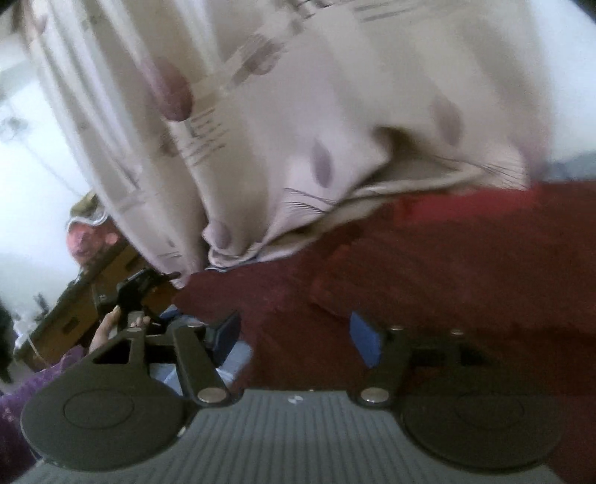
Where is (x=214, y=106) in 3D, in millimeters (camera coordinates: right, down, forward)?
(-150, -252, 420)

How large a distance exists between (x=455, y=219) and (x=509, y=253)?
78mm

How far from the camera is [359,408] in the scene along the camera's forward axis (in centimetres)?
5.3

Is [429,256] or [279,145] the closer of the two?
[429,256]

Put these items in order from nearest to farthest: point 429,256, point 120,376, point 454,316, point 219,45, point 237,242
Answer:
point 120,376
point 454,316
point 429,256
point 219,45
point 237,242

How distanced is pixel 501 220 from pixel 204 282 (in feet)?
1.508

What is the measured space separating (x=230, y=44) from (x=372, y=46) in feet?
0.904

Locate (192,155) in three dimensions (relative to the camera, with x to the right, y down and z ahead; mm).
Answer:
(-181, -162, 422)

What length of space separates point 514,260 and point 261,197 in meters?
0.467

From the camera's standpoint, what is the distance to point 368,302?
22.5cm

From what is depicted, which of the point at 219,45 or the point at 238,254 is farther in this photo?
the point at 238,254

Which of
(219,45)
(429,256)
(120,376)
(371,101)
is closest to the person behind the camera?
(120,376)

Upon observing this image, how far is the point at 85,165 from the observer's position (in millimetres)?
860

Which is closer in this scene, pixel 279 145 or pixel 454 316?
pixel 454 316

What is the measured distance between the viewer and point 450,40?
0.752 ft

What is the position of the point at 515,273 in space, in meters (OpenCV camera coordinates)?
(0.158, 0.016, 0.159)

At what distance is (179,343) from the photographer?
0.079 metres

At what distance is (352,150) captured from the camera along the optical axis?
0.399 m

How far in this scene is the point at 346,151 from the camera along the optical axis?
408 mm

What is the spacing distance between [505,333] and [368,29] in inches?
12.75

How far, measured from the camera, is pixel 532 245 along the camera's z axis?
0.529 feet

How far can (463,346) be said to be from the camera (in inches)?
3.01

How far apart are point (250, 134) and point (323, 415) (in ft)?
1.678
